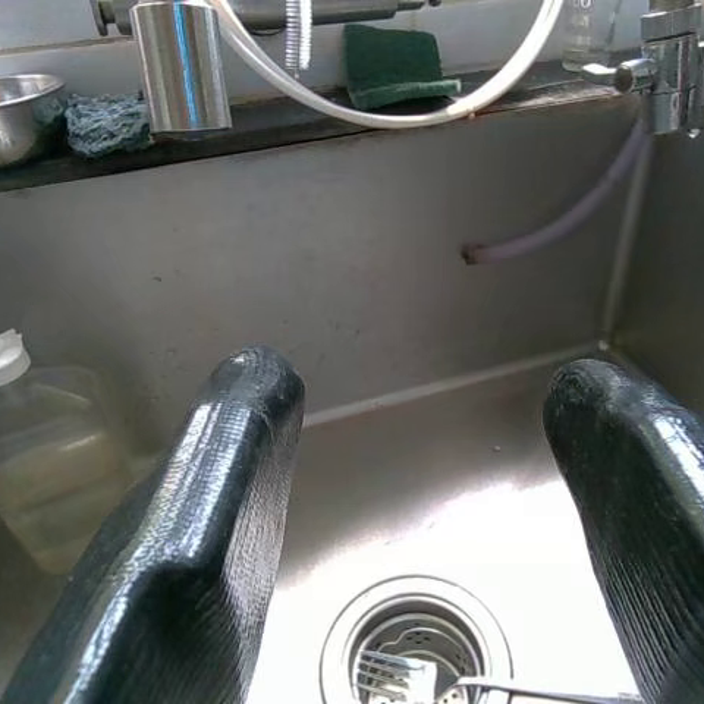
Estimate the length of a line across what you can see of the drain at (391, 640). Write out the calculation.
True span ≈ 10.1 cm
Edge pixels: (321, 655), (493, 619)
Apparent span = √((493 - 321)² + (655 - 619)²) = 176 px
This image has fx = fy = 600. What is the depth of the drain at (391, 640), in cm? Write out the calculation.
Distance = focal length × true span / apparent span = 600 × 10.1 / 176 = 34.4 cm
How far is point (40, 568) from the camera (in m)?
0.37
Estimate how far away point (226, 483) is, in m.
0.06
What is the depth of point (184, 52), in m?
0.16
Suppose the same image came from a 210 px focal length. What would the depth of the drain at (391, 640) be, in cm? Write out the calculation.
Distance = focal length × true span / apparent span = 210 × 10.1 / 176 = 12.1 cm
